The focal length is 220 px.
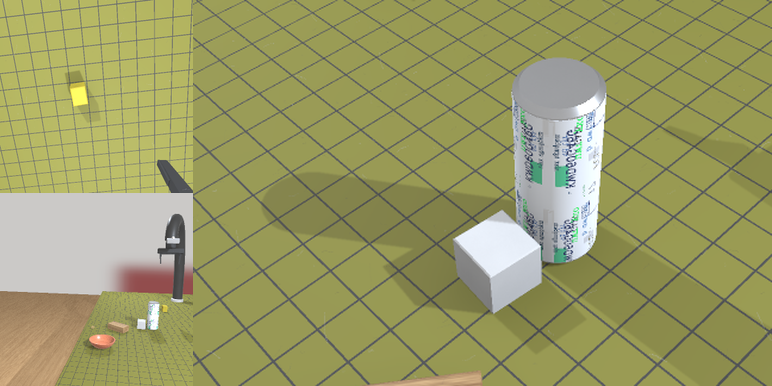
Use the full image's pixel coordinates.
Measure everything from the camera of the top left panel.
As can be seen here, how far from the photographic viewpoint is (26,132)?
45.0 centimetres

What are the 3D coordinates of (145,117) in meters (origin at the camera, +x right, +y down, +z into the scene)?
(0.100, 0.043, 0.466)

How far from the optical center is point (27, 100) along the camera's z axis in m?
0.43

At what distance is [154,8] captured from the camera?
1.334 ft

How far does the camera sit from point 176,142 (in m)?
0.49

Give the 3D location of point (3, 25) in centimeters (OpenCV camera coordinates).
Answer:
(-16.7, -12.8, 38.7)

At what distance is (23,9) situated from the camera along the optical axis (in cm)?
38.4

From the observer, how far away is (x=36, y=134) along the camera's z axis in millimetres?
454

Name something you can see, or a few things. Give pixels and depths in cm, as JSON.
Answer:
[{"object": "block", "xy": [79, 94], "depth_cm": 39.8}]

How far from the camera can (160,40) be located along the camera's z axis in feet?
1.39

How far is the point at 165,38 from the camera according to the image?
0.42 m
